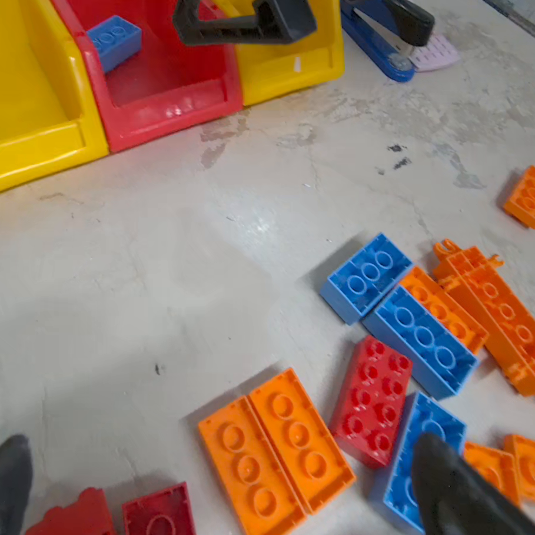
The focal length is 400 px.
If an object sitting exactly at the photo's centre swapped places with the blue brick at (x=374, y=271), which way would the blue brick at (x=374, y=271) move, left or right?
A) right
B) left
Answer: B)
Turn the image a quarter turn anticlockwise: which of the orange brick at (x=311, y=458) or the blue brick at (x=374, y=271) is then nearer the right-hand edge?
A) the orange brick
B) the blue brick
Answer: A)
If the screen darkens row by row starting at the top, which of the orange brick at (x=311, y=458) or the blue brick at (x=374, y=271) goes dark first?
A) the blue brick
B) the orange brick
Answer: A)
